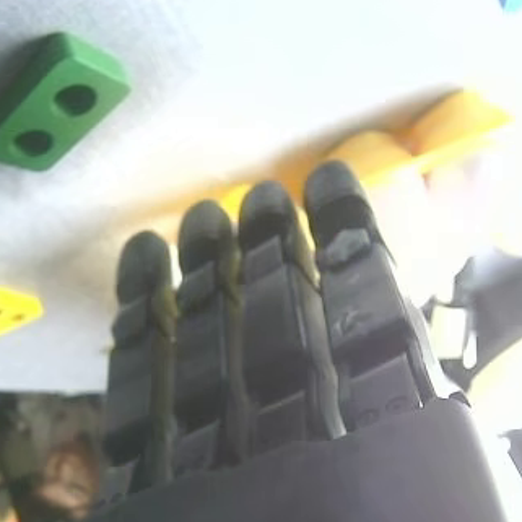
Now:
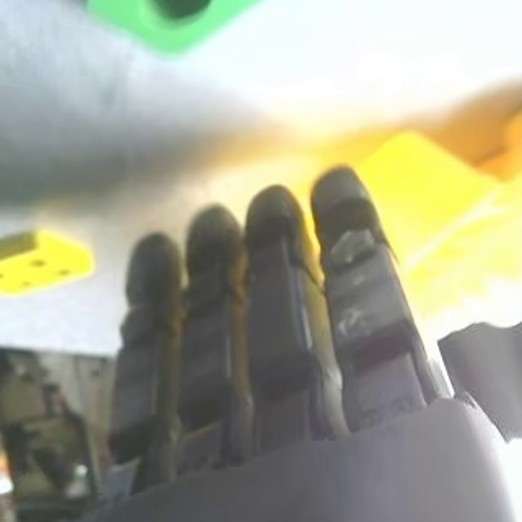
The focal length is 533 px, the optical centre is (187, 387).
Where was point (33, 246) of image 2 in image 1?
out of view
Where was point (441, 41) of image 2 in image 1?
[233, 129]
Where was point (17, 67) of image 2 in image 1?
out of view
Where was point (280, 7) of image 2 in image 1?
[109, 131]
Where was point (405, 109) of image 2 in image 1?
[236, 171]
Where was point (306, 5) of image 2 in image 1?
[126, 128]
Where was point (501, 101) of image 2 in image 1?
[308, 154]
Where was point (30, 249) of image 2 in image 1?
out of view
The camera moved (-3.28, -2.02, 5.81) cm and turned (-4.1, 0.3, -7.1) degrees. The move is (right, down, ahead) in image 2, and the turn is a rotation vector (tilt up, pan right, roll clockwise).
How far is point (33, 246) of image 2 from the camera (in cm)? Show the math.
Match in image 1: out of view, so can't triangulate
Estimated depth ≈ 18.6 cm
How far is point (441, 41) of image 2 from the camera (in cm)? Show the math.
Match in image 1: (233, 129)
Lens distortion: small
With the camera's turn undone = (233, 129) rotated by (4.1, -0.3, 7.1) degrees = (267, 88)
Shift in x = 267 - 441 = -174 px
Pixels from centre = 267 - 187 = 80 px
Depth = (focal length * move right - pixels from centre * move ahead) / shift = (533 * (-3.28) - 80 * 5.81) / (-174) = (-1748.24 - 464.8) / (-174) = -2213.04 / (-174) = 12.7 cm
